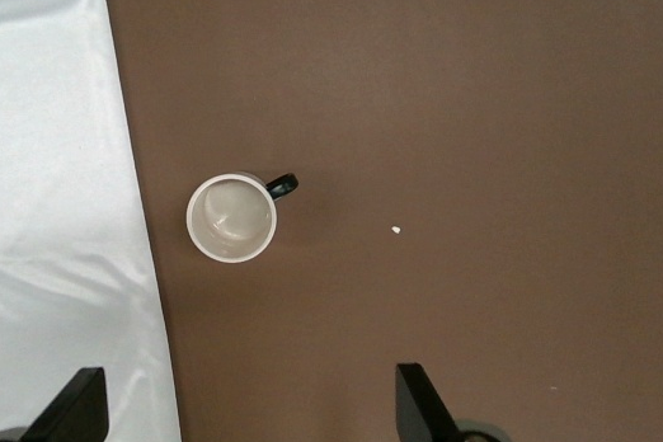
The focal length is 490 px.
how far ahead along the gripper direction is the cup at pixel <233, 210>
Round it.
0.44 m.
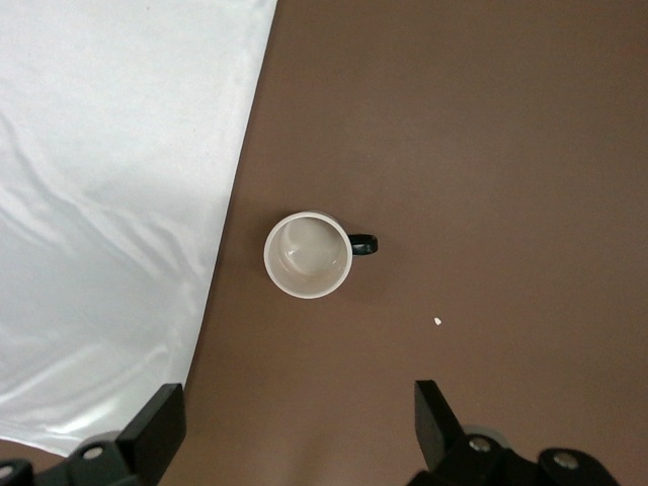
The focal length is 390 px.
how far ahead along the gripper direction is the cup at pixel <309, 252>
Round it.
0.35 m.
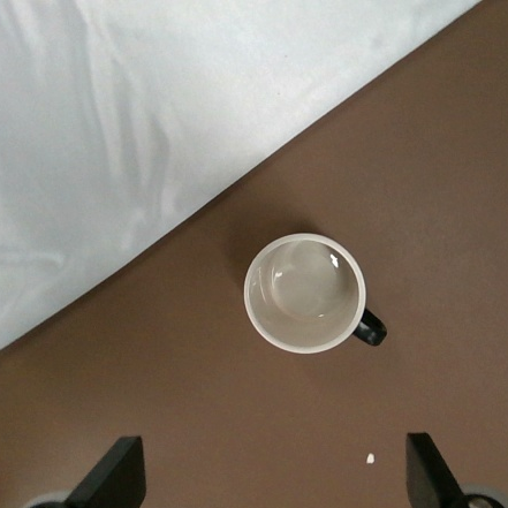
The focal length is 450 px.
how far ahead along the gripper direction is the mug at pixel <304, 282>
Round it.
0.27 m.
